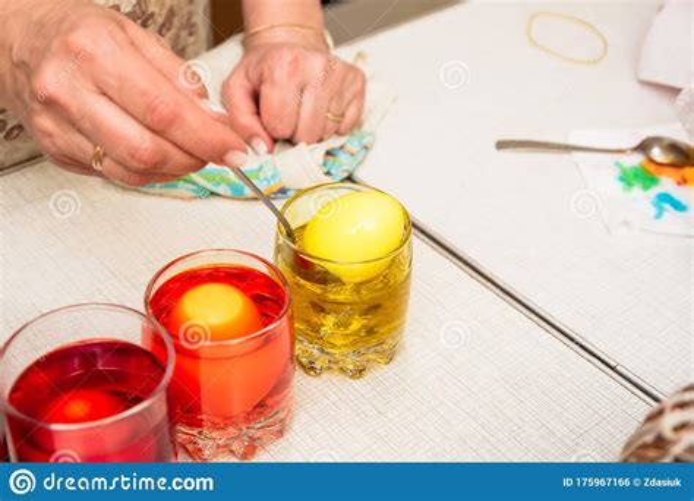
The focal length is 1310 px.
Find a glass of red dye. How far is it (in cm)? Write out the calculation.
Pixel: (226, 350)
Edge pixels: (214, 251), (239, 457)
Size in pixels = sqrt((239 - 214)^2 + (457 - 251)^2) = 208 px
Physical size: about 9.6 cm
Depth = focal length * physical size / size in pixels = 1310 * 9.6 / 208 = 60.5 cm
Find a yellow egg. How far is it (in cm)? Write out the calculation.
Pixel: (356, 233)
Edge pixels: (308, 252), (404, 213)
Size in pixels = sqrt((404 - 308)^2 + (252 - 213)^2) = 104 px
Physical size: about 5.2 cm
Depth = focal length * physical size / size in pixels = 1310 * 5.2 / 104 = 65.5 cm
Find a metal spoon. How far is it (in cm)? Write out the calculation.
Pixel: (265, 201)
Edge pixels: (232, 166), (295, 242)
Size in pixels = sqrt((295 - 232)^2 + (242 - 166)^2) = 99 px
Physical size: about 5.1 cm
Depth = focal length * physical size / size in pixels = 1310 * 5.1 / 99 = 67.5 cm
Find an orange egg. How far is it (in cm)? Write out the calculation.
Pixel: (215, 312)
Edge pixels: (173, 309), (261, 317)
Size in pixels = sqrt((261 - 173)^2 + (317 - 309)^2) = 88 px
Physical size: about 4.0 cm
Depth = focal length * physical size / size in pixels = 1310 * 4.0 / 88 = 59.5 cm
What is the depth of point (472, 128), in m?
0.891
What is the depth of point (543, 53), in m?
0.989
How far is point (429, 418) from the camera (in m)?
0.661
